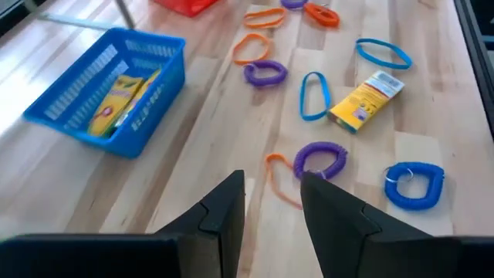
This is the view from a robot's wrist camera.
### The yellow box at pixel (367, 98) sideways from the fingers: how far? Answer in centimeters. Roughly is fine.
Probably 12 cm to the right.

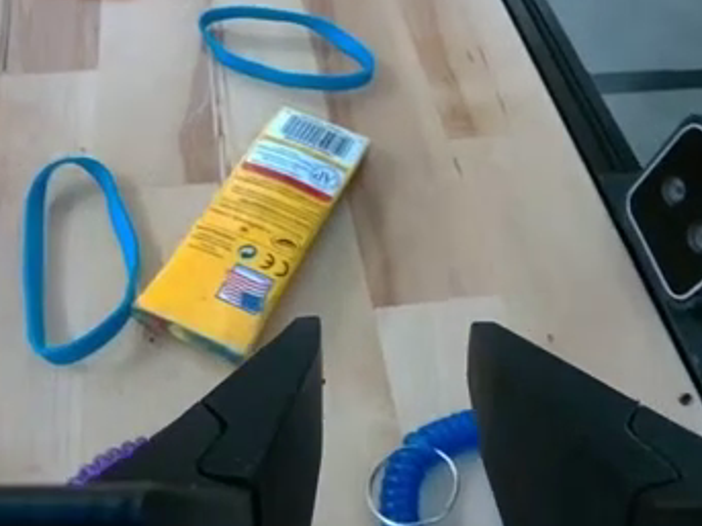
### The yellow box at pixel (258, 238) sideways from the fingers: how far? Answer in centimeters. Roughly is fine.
Probably 3 cm to the left.

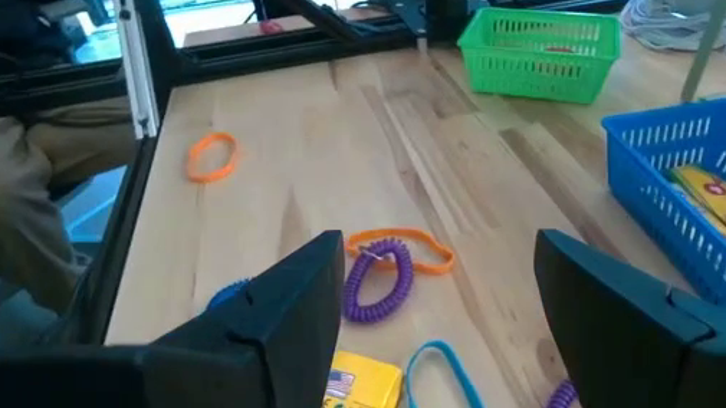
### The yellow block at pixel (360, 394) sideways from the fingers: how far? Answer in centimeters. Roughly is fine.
Probably 3 cm to the left.

